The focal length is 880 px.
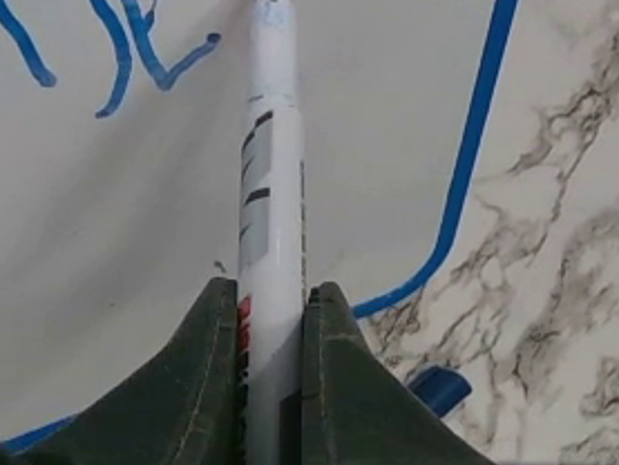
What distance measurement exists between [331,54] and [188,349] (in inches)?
3.26

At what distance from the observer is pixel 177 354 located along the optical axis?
109 millimetres

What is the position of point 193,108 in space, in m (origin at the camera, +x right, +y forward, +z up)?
(-0.022, 0.166, 0.024)

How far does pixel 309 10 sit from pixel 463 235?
0.513 feet

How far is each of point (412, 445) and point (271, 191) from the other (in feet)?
0.19

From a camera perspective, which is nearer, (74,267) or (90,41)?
(90,41)

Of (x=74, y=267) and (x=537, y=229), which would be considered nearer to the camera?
(x=74, y=267)

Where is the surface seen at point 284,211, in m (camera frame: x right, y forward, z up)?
(-0.004, 0.130, 0.003)

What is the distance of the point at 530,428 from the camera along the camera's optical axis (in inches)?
12.04

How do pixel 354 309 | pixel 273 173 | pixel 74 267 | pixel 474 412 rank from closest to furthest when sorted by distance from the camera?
pixel 273 173, pixel 74 267, pixel 354 309, pixel 474 412

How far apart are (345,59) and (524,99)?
162mm

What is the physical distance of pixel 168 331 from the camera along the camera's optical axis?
0.694ft

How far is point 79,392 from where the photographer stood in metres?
0.21

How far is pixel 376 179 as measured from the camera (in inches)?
8.26

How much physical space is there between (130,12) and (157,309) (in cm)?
8.0

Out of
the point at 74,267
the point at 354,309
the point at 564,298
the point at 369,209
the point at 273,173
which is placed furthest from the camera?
the point at 564,298

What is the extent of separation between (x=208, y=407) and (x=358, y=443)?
0.02 metres

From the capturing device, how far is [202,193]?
7.22 inches

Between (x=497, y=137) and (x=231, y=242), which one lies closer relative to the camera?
(x=231, y=242)

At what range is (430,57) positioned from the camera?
189 mm

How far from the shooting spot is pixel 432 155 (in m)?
0.21

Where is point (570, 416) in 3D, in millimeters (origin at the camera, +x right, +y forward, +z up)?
(93, 313, -65)

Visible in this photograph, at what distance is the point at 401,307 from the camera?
291mm
